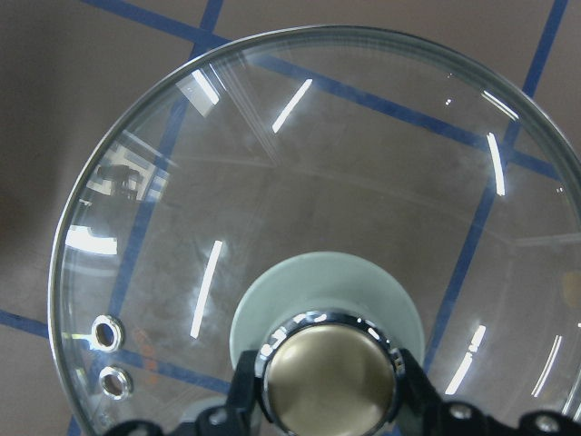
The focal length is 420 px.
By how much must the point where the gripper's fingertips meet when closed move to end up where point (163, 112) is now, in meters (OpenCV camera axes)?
(-0.069, -0.106, 0.027)

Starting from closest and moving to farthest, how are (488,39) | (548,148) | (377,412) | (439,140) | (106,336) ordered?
(377,412) → (548,148) → (106,336) → (439,140) → (488,39)

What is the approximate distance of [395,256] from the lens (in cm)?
30.4

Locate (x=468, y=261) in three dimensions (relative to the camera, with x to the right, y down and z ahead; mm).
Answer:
(129, 34, 314)

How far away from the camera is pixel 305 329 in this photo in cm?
12.7

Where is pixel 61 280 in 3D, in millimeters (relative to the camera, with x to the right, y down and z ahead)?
(-101, 28, 181)

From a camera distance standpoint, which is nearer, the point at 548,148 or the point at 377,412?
the point at 377,412

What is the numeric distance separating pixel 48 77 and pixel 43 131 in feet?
0.122

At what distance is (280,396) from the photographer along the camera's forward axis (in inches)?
5.08

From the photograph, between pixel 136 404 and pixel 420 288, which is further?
pixel 420 288

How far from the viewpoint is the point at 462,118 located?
270 mm

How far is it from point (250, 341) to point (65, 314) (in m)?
0.087

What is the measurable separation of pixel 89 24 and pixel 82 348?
0.221 m

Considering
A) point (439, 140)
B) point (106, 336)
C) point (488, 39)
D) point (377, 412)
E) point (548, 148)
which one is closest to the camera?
point (377, 412)

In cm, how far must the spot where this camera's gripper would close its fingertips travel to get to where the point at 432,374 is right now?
20.5

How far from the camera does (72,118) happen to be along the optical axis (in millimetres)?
293

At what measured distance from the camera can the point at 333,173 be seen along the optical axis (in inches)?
11.31

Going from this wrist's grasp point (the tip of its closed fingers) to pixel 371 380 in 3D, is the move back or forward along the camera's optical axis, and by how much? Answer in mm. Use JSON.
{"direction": "back", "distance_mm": 33}

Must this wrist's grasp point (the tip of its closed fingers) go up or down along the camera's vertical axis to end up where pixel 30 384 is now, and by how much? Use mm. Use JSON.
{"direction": "down", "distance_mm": 66}

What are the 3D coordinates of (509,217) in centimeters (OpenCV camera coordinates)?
(14.9, 0.2, 29.2)

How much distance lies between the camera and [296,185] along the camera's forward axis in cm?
28.3

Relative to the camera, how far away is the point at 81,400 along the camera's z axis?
18.2cm

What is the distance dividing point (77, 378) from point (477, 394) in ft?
0.927

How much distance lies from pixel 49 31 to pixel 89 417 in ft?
0.825

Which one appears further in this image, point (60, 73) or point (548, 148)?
point (60, 73)

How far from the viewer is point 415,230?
30.5cm

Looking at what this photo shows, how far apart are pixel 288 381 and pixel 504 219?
22.7cm
